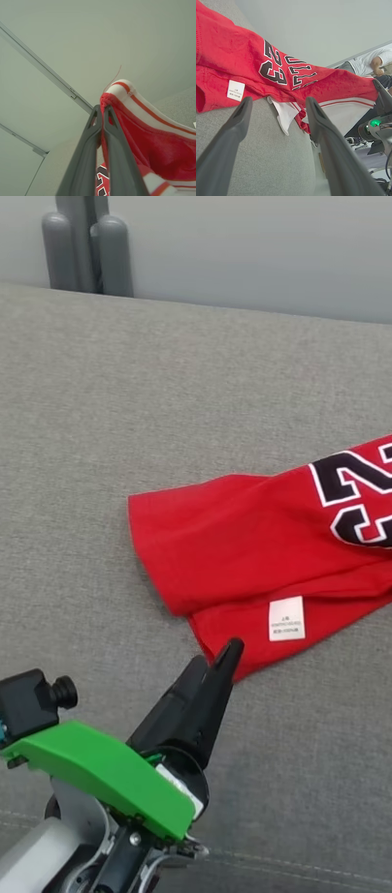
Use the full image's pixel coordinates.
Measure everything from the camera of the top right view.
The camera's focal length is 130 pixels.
### If I'm looking through this camera, how far away is the garment at <242, 57>? A rough figure will do.
Around 8 inches

### If I'm looking through this camera, how far away is the spot at <364, 42>? A rough figure will do.
Around 30 inches

### If I'm looking through this camera, how far away is the spot at <263, 158>? A rough figure will do.
Around 10 inches

### If I'm looking through this camera, how far away is the spot at <261, 9>? A rough figure will do.
Around 24 inches

### If I'm looking through this camera, how far away is the spot at <298, 53>? A rough figure will do.
Around 32 inches

### If I'm looking through this camera, how far away is the spot at <289, 188>? A rough figure will do.
Around 13 inches

### Please report the distance between the lens and the spot at <282, 120>. A rough figure will do.
Around 13 inches

